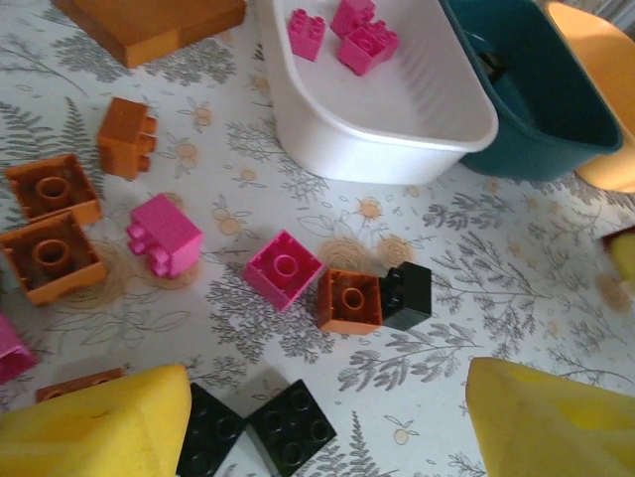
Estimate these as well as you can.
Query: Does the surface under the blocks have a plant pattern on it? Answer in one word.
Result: Yes
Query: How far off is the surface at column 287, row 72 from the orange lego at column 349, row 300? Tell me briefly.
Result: Around 138 mm, point to point.
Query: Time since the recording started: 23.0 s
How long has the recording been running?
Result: The recording has been running for 23.0 seconds.
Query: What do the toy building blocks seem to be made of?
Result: Hard plastic
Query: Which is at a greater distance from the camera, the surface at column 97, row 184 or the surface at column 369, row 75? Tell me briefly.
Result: The surface at column 369, row 75 is the more distant one.
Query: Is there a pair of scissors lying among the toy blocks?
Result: No, there are no scissors in view.
